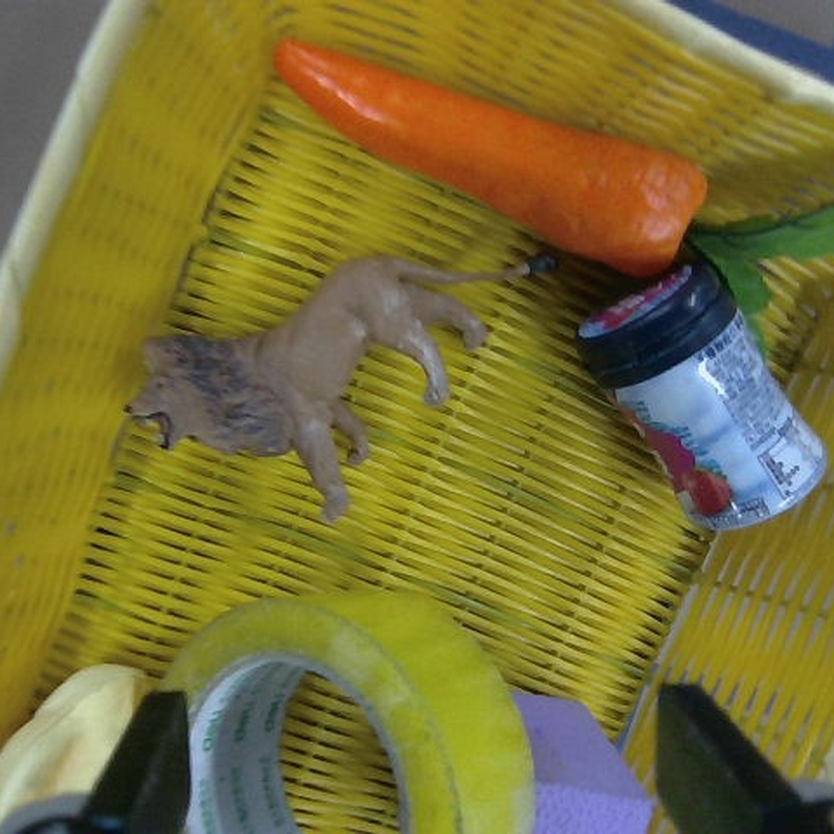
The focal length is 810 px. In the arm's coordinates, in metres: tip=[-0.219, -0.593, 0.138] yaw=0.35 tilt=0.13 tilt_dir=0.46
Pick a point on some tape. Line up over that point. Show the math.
Tape: at (433, 695)
Going straight down, the gripper lands at: (381, 626)
Error right in the picture ≈ 0.012 m
Error up in the picture ≈ -0.016 m
Picture right, in the arm's axes = (cos(yaw), sin(yaw)) = (cos(0.35), sin(0.35)) = (0.939, 0.343)
Picture up, in the arm's axes = (-sin(yaw), cos(yaw)) = (-0.343, 0.939)
Move = error right · picture right + error up · picture up = 0.012 · (0.939, 0.343) + (-0.016) · (-0.343, 0.939) = (0.017, -0.011) m
New position = tip + move = (-0.219, -0.593) + (0.017, -0.011) = (-0.202, -0.604) m
Length of the move = √(0.017² + (-0.011)²) = 0.02025 m
Lined up already (within 0.02 m)? 0.02025 ≥ 0.02, so no
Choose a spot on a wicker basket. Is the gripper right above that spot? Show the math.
Wicker basket: at (193, 200)
Going straight down, the gripper lands at: (381, 626)
Error right in the picture ≈ -0.048 m
Error up in the picture ≈ 0.120 m
Picture right, in the arm's axes = (cos(yaw), sin(yaw)) = (cos(0.35), sin(0.35)) = (0.939, 0.343)
Picture up, in the arm's axes = (-sin(yaw), cos(yaw)) = (-0.343, 0.939)
Move = error right · picture right + error up · picture up = -0.048 · (0.939, 0.343) + 0.120 · (-0.343, 0.939) = (-0.086, 0.096) m
New position = tip + move = (-0.219, -0.593) + (-0.086, 0.096) = (-0.305, -0.497) m
Length of the move = √((-0.086)² + 0.096²) = 0.129 m
Lined up (within 0.02 m)? 0.129 ≥ 0.02, so no
